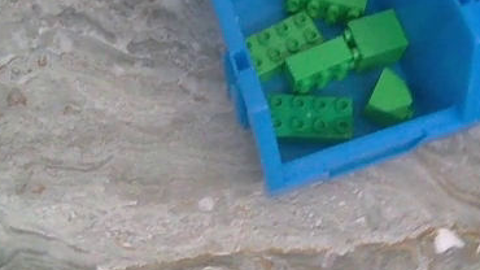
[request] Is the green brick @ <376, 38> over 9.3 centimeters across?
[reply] No
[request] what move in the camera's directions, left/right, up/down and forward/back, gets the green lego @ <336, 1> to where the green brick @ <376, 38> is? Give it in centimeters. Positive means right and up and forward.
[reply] (3.0, -2.9, -0.8)
